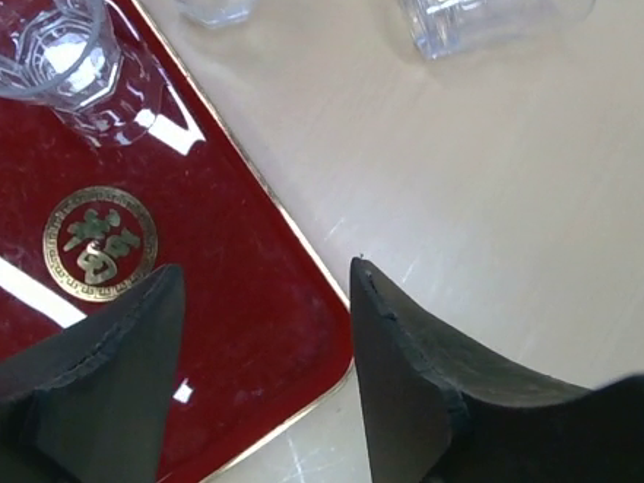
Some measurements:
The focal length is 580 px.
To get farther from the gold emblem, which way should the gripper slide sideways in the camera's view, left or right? right
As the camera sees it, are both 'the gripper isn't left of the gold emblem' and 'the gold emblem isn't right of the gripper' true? yes
